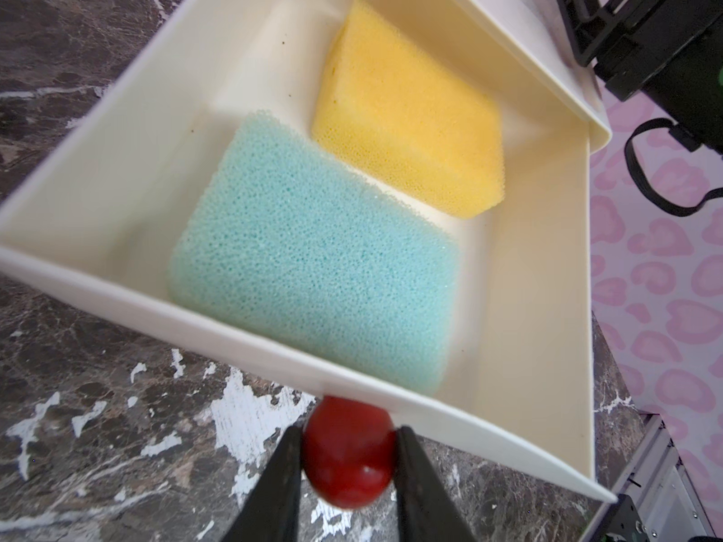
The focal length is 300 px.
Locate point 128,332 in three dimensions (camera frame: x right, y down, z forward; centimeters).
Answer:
(-16.7, 4.1, 21.0)

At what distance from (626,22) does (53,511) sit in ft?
1.298

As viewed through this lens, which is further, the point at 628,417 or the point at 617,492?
the point at 628,417

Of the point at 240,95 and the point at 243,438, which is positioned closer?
the point at 240,95

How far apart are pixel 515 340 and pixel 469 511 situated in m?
0.234

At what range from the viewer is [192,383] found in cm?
22.1

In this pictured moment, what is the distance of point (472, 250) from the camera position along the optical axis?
0.667ft

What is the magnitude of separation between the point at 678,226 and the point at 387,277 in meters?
0.667

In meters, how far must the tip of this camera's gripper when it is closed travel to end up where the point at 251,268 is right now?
0.062

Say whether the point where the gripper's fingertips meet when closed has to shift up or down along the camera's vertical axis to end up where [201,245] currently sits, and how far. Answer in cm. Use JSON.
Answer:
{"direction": "up", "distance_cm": 5.8}

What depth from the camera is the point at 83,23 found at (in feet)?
0.854

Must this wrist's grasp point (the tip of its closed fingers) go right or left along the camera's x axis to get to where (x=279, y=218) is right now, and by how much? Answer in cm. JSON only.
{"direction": "left", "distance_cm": 2.6}

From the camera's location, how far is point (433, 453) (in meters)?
0.310

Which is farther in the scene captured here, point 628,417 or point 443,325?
point 628,417

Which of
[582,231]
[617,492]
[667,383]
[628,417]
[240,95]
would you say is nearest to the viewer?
[240,95]

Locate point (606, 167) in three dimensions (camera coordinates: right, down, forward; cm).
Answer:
(46.6, -18.5, 60.1)

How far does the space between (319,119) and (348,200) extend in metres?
0.052

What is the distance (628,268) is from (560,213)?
56.6 cm

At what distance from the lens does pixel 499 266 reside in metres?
0.202

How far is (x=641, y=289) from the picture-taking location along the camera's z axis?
585 millimetres

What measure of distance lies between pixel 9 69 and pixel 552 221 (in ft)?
1.321

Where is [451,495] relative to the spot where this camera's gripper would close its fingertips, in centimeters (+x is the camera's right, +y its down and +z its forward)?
(9.3, 15.9, 21.2)

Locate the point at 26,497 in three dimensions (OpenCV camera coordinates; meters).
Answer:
(-0.190, 0.120, 0.163)

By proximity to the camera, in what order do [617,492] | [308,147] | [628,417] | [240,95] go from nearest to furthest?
[308,147]
[240,95]
[617,492]
[628,417]

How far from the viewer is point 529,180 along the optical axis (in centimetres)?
20.7

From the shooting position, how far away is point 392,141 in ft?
0.491

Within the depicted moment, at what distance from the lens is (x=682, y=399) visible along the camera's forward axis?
1.843 ft
